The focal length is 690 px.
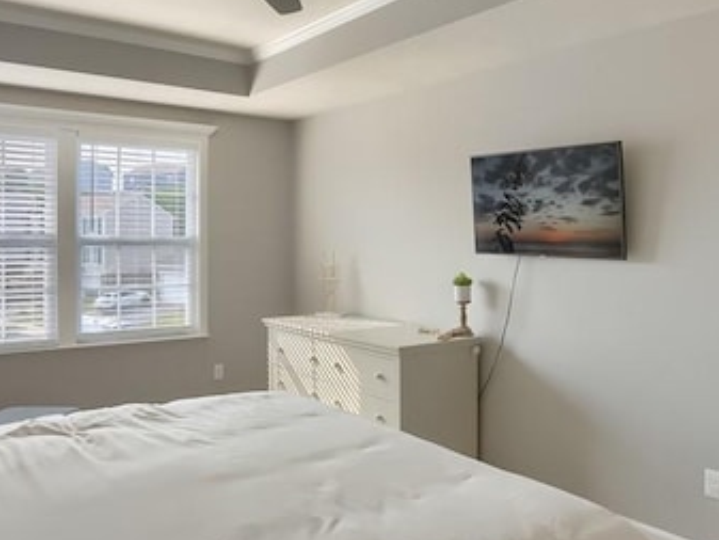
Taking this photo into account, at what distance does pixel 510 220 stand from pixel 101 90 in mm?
2839

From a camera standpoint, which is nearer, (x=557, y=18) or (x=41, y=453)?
(x=41, y=453)

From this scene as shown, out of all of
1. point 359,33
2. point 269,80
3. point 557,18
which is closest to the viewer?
point 557,18

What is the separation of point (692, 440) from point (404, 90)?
8.92 feet

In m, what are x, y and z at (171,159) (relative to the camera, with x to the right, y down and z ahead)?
(-1.38, -0.83, 5.27)

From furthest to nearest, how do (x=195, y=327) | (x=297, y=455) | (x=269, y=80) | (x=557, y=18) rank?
1. (x=195, y=327)
2. (x=269, y=80)
3. (x=557, y=18)
4. (x=297, y=455)

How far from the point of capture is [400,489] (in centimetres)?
185

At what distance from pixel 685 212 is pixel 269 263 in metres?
3.55

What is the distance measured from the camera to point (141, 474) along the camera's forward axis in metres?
1.97

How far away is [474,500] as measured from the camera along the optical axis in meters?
1.75

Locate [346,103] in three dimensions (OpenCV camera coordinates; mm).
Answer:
(-82, -1208, 4989)

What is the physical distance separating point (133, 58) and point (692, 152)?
130 inches

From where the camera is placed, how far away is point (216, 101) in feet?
16.4

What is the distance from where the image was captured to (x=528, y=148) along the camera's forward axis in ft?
12.0

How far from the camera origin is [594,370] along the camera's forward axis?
11.1ft

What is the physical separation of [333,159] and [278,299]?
130cm

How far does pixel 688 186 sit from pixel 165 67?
3216 millimetres

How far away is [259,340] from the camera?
5711 mm

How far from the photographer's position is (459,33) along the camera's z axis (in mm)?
3277

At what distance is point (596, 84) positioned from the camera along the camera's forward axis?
3.30m

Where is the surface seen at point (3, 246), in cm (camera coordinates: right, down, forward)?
(-226, -16, 466)

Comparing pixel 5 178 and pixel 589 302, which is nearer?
pixel 589 302

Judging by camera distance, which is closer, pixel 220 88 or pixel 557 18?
pixel 557 18
